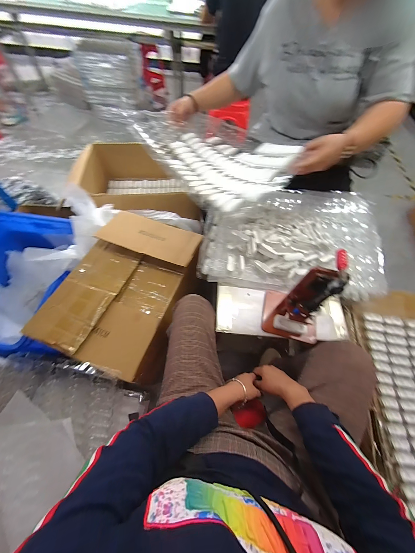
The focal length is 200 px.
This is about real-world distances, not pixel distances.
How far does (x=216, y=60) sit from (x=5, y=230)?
64.59 inches

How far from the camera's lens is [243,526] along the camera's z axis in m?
0.198

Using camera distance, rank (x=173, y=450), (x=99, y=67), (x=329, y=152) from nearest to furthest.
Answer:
(x=173, y=450) → (x=329, y=152) → (x=99, y=67)

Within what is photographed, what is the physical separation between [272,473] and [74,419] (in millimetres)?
574

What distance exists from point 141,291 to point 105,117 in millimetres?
2047

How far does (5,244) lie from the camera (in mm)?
1075

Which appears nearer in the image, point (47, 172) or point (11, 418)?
point (11, 418)

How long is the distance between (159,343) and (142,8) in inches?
90.03

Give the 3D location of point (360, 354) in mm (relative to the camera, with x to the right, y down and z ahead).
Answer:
(365, 187, 485)

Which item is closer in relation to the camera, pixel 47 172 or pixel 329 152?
pixel 329 152

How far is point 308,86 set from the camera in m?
0.662

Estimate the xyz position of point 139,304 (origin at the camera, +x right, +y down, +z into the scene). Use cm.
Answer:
(-24.5, 10.0, 73.4)

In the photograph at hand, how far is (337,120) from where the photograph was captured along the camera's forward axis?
69.9cm

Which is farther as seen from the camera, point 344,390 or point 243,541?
point 344,390

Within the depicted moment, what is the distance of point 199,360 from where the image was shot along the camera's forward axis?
19.61 inches

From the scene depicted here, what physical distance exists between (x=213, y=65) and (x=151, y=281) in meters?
1.548

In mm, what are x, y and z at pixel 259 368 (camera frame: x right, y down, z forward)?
(144, 257, 563)

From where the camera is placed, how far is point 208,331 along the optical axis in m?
0.548

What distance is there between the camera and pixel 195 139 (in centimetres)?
77.5

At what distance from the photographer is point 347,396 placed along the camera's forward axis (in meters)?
0.447

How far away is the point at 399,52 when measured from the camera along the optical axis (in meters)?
0.549

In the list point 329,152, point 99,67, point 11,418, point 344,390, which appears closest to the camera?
point 344,390

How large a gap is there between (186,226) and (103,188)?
750 millimetres
